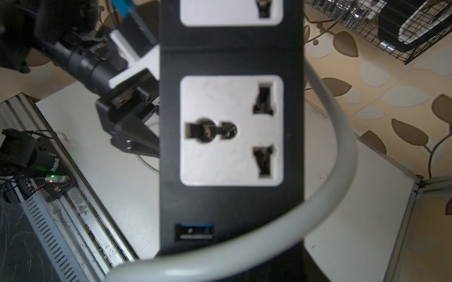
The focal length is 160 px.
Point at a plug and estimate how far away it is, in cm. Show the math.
Location: (231, 107)
Edges: (180, 130), (283, 130)
Apparent span = 283 - 180 = 103 px
Physical span ≈ 3.8 cm
Distance = focal length × physical span / apparent span = 160 × 3.8 / 103 = 5.9 cm
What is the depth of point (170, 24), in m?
0.061
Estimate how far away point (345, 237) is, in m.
0.441
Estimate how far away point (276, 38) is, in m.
0.060
